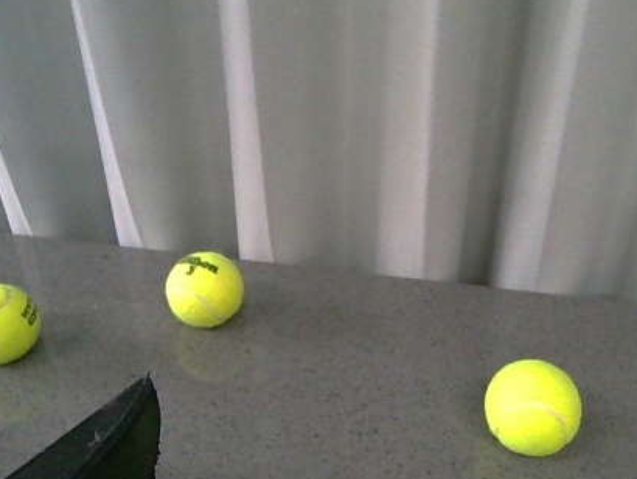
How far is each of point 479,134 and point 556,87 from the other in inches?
3.30

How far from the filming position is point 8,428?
47.6 centimetres

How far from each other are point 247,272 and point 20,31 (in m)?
0.324

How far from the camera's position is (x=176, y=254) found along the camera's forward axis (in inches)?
27.79

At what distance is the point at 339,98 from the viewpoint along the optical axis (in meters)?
0.597

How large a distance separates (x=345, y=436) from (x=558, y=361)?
208 mm

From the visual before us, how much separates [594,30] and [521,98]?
0.084 metres

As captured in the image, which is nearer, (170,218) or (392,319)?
(392,319)

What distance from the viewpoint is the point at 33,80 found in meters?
0.654

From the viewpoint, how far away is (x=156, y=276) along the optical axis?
0.666 meters

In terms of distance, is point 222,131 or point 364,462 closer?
point 364,462

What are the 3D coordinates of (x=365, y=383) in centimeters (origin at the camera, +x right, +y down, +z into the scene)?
(4.0, 12.0, 51.0)

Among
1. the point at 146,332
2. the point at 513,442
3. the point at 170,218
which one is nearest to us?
the point at 513,442

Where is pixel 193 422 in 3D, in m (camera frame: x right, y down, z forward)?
(-0.096, 0.141, 0.478)

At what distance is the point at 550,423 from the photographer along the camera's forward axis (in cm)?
40.6

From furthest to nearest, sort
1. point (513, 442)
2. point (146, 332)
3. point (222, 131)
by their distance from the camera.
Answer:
point (222, 131), point (146, 332), point (513, 442)

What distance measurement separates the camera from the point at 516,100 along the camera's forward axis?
1.826 feet

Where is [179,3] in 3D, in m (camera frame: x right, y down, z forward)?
(-0.126, -0.215, 0.580)

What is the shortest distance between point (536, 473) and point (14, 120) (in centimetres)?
60.3

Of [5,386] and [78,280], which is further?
[78,280]

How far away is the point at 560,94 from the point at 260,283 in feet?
1.126

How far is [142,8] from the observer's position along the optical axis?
58.2 cm

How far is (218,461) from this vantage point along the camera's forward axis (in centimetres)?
44.4
